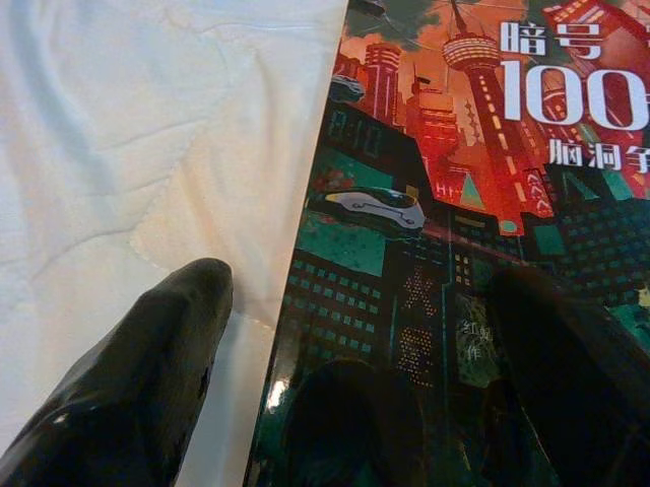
(1) Which is closer to the camera if you compare the surface at (342, 184) and the surface at (415, 417)?
Solution: surface at (415, 417)
(2) By how much does the camera's distance to the surface at (417, 118) exceed its distance to the surface at (175, 309), in cm?
Solution: 5.6
(3) Give me the depth of the surface at (578, 47). I need it in cm.
Solution: 14.4
(4) Could you estimate how far the surface at (235, 53) is from the camera, in cm?
Solution: 16.7
(5) Next, the distance between the surface at (417, 118) and the surface at (578, 47). I need it in cm.
Solution: 6.9
